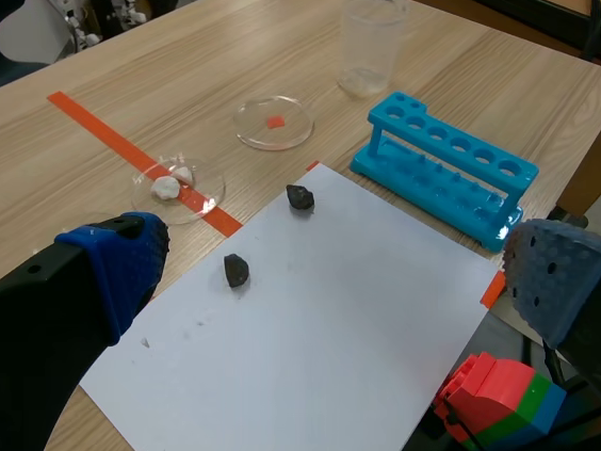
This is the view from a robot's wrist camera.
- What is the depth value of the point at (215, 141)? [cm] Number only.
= 46.4
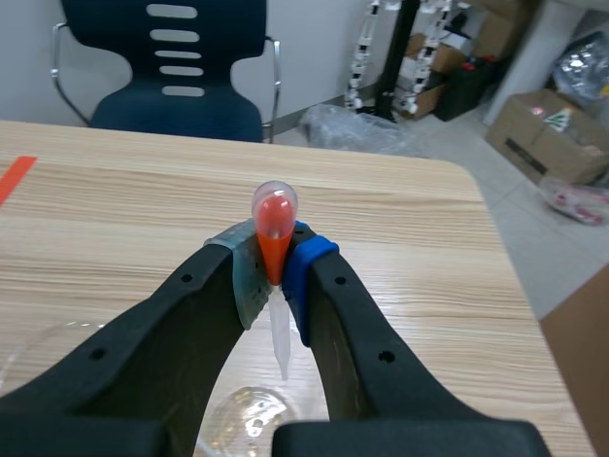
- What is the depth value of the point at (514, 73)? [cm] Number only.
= 181.2
